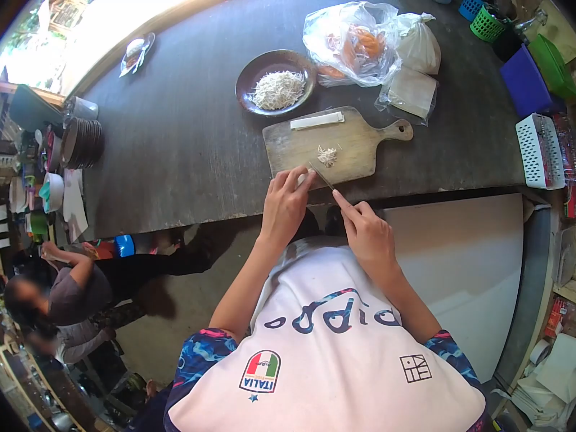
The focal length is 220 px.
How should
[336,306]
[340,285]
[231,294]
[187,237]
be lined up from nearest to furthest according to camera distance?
[336,306] → [340,285] → [231,294] → [187,237]

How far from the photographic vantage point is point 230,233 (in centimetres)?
155.2

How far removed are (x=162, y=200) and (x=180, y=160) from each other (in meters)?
0.121

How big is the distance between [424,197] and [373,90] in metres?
0.280

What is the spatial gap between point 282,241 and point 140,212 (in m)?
0.461

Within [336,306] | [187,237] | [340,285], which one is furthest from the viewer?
[187,237]

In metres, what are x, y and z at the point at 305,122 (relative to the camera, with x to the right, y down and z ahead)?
(0.035, -0.198, 0.437)

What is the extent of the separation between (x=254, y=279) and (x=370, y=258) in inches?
8.46

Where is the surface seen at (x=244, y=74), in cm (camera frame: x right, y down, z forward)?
(-10.9, -34.8, 45.6)

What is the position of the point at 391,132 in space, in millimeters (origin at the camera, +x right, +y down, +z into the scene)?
(217, -179, 410)

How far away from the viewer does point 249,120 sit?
1.577ft

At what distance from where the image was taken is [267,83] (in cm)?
44.1

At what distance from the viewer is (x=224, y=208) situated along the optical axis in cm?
50.3

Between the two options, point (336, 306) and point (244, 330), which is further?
point (244, 330)

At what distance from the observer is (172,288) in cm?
178.2

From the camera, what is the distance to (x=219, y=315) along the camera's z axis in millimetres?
406

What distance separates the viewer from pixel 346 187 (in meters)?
0.456

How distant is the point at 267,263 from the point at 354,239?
6.51 inches

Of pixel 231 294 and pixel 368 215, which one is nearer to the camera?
pixel 368 215

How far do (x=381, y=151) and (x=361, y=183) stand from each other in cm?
8.5

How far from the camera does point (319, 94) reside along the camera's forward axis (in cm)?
44.8

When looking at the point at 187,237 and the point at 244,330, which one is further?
the point at 187,237

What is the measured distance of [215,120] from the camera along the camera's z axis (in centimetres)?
49.6
